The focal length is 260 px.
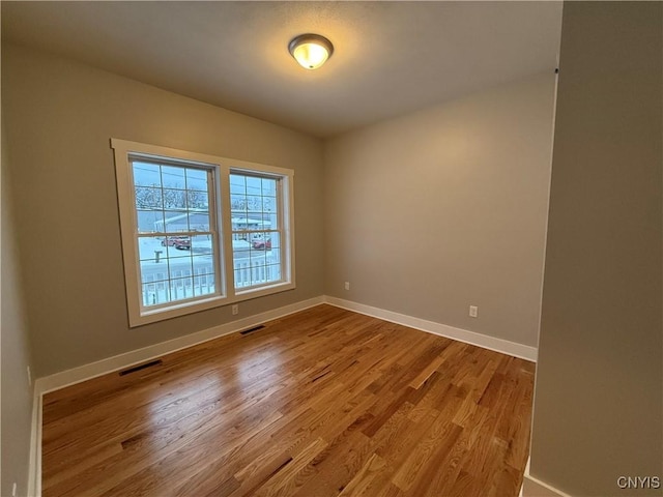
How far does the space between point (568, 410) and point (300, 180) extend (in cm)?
353

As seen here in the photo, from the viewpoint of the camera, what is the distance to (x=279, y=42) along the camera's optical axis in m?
1.90

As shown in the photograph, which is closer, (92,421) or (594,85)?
(594,85)

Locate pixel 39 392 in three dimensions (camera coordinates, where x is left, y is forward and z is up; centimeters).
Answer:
(223, 201, -111)

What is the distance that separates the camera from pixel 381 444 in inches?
61.8

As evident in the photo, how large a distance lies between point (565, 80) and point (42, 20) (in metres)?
2.94

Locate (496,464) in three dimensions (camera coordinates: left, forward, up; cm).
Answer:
(-90, 144, -118)

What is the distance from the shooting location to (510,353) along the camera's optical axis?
8.61 ft

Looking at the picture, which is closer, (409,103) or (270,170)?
(409,103)

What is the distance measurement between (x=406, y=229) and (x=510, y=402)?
1.97 meters

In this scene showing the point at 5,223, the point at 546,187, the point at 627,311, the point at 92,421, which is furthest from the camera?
the point at 546,187

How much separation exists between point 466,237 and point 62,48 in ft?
12.5

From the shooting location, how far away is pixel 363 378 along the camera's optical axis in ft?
7.33

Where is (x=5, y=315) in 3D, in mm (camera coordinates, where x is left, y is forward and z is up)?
(1448, 1167, -297)

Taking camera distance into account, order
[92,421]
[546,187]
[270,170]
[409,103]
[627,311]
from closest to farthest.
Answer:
[627,311] → [92,421] → [546,187] → [409,103] → [270,170]

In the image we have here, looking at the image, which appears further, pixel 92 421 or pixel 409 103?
pixel 409 103

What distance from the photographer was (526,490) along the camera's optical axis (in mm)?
1235

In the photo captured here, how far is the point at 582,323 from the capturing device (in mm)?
1076

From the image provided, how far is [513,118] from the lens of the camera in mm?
2479

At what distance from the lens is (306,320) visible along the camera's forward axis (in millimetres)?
3572

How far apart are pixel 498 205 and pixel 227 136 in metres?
3.03

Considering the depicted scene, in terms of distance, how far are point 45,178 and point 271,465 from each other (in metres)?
2.61

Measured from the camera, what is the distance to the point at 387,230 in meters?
3.47
